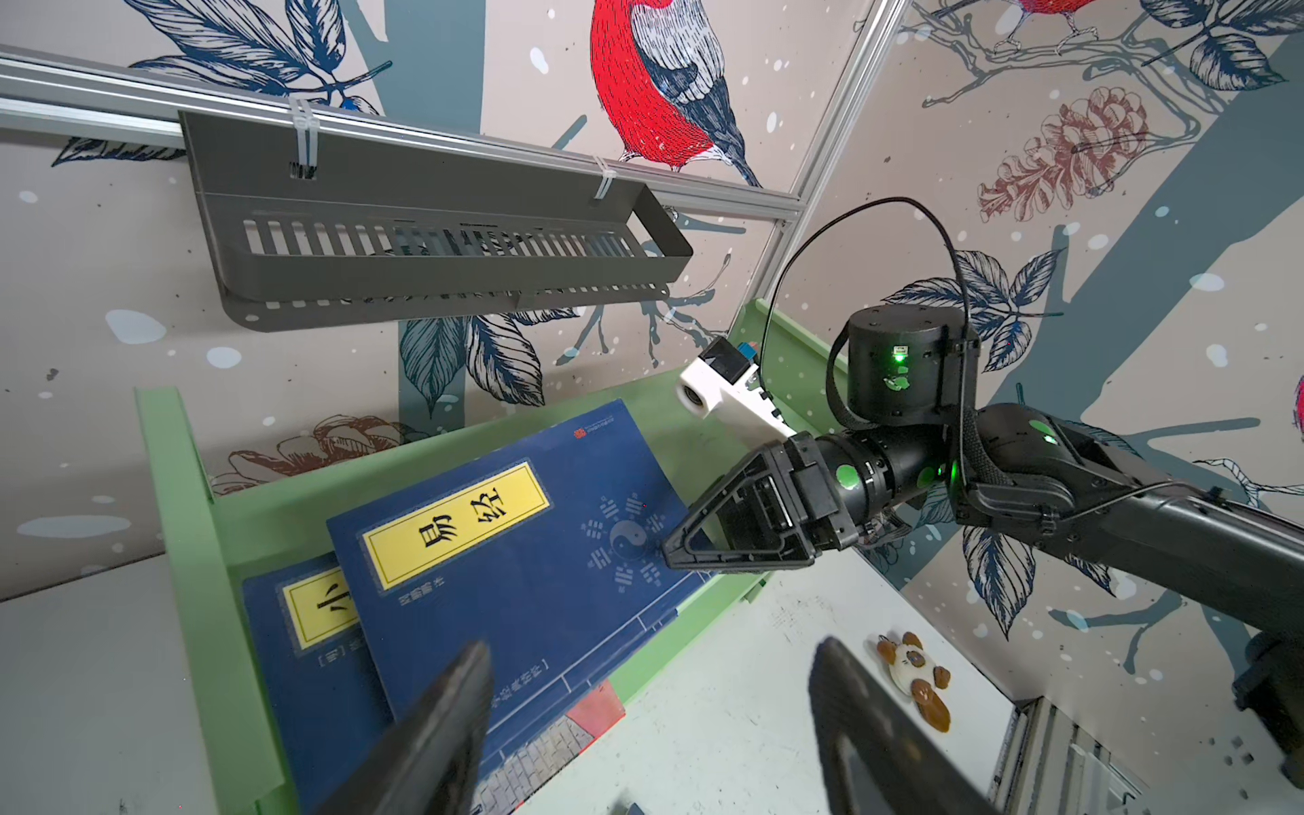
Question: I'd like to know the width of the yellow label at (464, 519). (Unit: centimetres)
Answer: 3.0 cm

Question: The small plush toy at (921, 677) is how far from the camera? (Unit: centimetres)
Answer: 61.9 cm

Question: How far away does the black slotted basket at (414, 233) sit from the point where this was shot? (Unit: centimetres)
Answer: 40.4 cm

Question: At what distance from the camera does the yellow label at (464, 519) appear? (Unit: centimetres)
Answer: 25.6 cm

